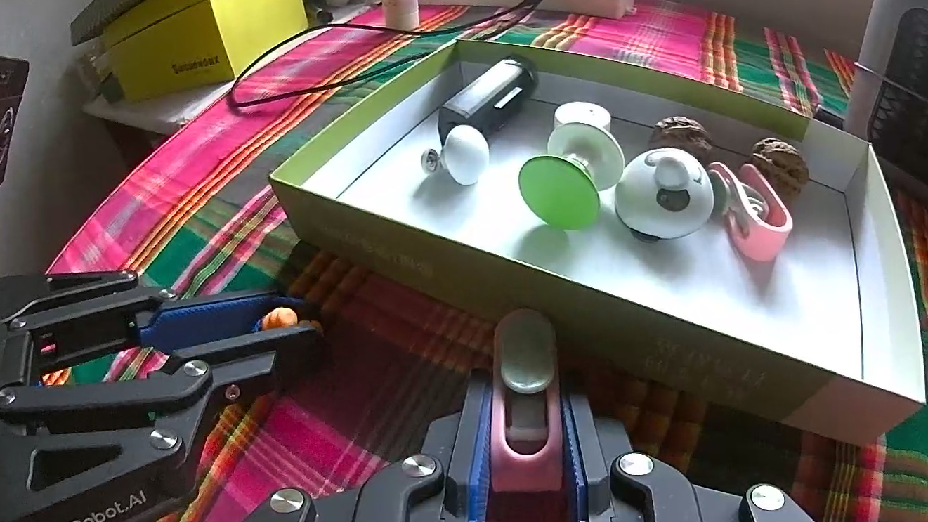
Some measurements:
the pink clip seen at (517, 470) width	1.7 cm.
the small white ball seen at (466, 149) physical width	2.1 cm.
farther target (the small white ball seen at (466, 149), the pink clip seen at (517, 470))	The small white ball.
